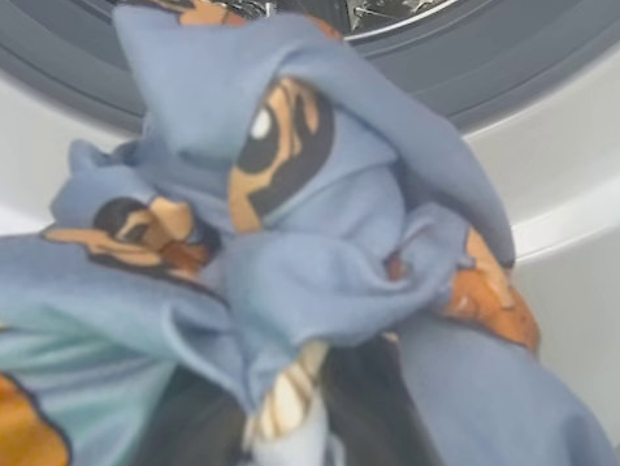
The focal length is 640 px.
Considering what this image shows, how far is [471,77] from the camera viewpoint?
0.252 metres

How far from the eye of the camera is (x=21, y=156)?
0.264 meters

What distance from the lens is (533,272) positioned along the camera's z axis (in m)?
0.326

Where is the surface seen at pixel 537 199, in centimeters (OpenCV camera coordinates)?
(10.6, -1.6, 30.3)

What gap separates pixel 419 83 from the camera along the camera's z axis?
0.864ft

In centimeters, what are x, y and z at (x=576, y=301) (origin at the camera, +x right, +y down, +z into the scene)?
(14.1, 3.6, 34.8)

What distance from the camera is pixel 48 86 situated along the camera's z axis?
0.789 feet

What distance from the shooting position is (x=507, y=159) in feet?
0.945

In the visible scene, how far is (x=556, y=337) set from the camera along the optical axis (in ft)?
1.230

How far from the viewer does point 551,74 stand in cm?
25.5

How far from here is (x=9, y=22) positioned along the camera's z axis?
0.220 metres
